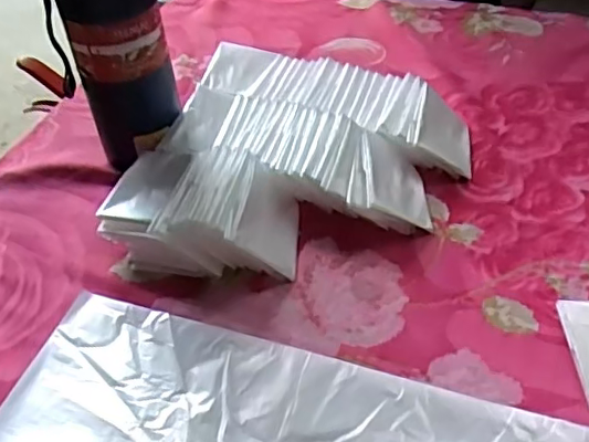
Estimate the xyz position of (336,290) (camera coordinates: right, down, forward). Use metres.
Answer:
(0.032, 0.052, 0.491)

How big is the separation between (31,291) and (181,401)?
0.164 metres

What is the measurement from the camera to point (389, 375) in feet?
1.427

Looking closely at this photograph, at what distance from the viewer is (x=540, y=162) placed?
0.582 meters

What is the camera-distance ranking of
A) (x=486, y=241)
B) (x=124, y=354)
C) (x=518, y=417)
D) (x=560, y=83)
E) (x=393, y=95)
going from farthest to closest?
(x=560, y=83) → (x=393, y=95) → (x=486, y=241) → (x=124, y=354) → (x=518, y=417)

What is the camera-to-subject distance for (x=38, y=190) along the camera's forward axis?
0.593m

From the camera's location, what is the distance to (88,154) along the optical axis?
62.5 cm

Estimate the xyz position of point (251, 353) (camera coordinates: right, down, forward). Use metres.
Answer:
(-0.030, 0.091, 0.453)

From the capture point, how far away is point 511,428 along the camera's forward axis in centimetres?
40.1

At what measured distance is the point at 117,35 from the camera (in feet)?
1.669

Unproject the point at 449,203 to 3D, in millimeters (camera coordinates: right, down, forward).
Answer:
(131, -14, 547)

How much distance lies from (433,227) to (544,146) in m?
0.156

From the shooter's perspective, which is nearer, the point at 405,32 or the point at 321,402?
the point at 321,402

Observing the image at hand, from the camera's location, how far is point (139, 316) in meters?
0.479

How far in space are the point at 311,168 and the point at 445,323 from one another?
16.2 centimetres

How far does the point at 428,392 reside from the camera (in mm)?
423

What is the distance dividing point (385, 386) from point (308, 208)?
0.179m

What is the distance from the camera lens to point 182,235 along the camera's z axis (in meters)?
0.489

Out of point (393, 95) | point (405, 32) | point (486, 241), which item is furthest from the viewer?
point (405, 32)

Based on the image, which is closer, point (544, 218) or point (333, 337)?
point (333, 337)

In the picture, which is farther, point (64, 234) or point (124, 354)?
point (64, 234)

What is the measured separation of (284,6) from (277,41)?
3.67 inches

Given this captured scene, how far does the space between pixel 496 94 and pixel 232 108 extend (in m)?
0.271
